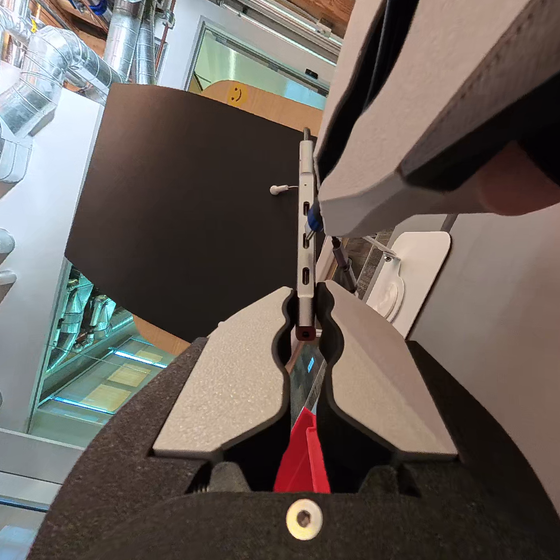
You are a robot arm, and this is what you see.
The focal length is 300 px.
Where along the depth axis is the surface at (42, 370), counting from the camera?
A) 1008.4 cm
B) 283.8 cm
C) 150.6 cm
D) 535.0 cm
B)
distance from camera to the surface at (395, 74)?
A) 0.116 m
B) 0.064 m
B)
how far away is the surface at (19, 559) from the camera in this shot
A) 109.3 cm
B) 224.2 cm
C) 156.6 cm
B)
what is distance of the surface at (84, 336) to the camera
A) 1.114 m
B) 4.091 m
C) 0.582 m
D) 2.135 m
B)
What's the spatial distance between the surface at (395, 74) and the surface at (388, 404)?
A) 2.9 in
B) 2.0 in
A)
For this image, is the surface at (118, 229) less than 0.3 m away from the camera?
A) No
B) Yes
A)
